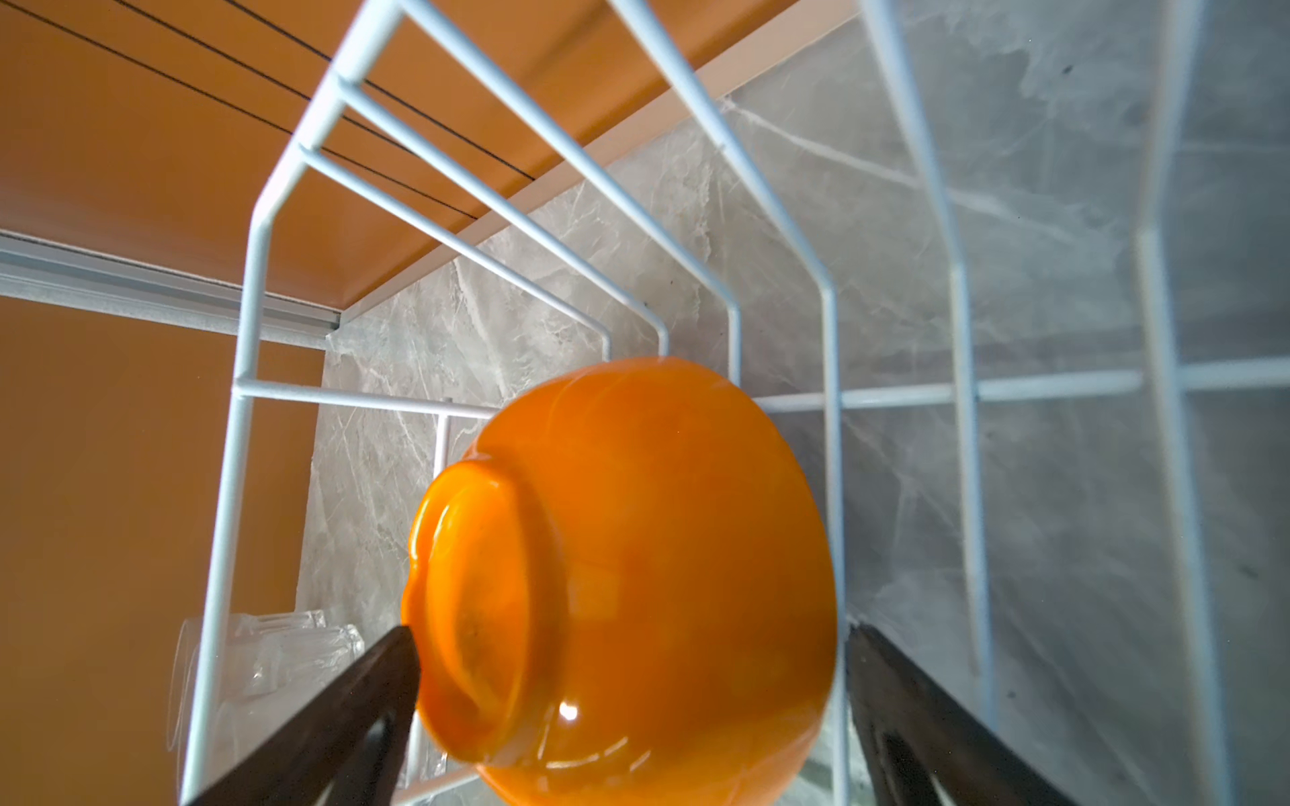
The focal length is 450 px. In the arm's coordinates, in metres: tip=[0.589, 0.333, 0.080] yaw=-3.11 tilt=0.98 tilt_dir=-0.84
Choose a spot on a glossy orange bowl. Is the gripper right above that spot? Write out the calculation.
Glossy orange bowl: pixel (620, 616)
Going straight down, the gripper lands at: (624, 649)
Gap right in the picture ≈ 0.013 m
Gap up in the picture ≈ 0.010 m
Picture right, in the arm's axes = (cos(yaw), sin(yaw)) = (cos(-3.11), sin(-3.11)) = (-1.000, -0.032)
Picture up, in the arm's axes = (-sin(yaw), cos(yaw)) = (0.032, -1.000)
Move = gap right × picture right + gap up × picture up = 0.013 × (-1.000, -0.032) + 0.010 × (0.032, -1.000) = (-0.013, -0.010) m
New position = tip + move = (0.589, 0.333) + (-0.013, -0.010) = (0.576, 0.323) m
Distance to move = √((-0.013)² + (-0.010)²) = 0.016 m
Lined up (within 0.02 m)? 0.016 < 0.02, so yes
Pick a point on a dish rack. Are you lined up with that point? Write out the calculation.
Dish rack: pixel (1166, 115)
Going straight down, the gripper lands at: (624, 649)
Gap right in the picture ≈ 0.098 m
Gap up in the picture ≈ 0.099 m
Picture right, in the arm's axes = (cos(yaw), sin(yaw)) = (cos(-3.11), sin(-3.11)) = (-1.000, -0.032)
Picture up, in the arm's axes = (-sin(yaw), cos(yaw)) = (0.032, -1.000)
Move = gap right × picture right + gap up × picture up = 0.098 × (-1.000, -0.032) + 0.099 × (0.032, -1.000) = (-0.095, -0.102) m
New position = tip + move = (0.589, 0.333) + (-0.095, -0.102) = (0.494, 0.231) m
Distance to move = √((-0.095)² + (-0.102)²) = 0.139 m
Lined up (within 0.02 m)? 0.139 ≥ 0.02, so no
